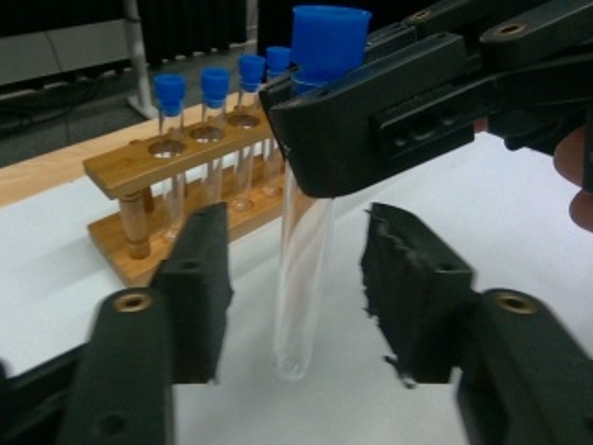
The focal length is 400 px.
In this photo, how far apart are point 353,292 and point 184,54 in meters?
2.394

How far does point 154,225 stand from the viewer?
0.288 meters

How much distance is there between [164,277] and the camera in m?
0.075

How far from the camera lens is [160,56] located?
7.253 ft

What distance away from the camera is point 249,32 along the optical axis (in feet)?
8.626

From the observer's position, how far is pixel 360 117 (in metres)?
0.088

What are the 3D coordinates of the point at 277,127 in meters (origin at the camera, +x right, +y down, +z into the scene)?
(-0.005, -0.022, 0.093)

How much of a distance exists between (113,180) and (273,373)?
139mm

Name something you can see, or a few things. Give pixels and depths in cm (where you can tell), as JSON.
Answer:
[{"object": "wooden rack", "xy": [186, 167], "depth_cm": 23.6}, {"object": "tube", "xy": [304, 279]}]

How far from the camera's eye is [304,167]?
0.095 metres

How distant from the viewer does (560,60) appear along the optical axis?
7.6cm

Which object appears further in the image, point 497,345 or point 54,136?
point 54,136

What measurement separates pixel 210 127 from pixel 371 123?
7.08 inches

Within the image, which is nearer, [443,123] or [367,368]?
[443,123]

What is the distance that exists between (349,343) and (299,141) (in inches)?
7.26

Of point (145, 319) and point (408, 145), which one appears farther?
point (408, 145)

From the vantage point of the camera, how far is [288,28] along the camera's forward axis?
1324 millimetres

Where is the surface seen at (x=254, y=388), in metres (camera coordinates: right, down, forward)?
(-0.023, 0.091, 0.219)
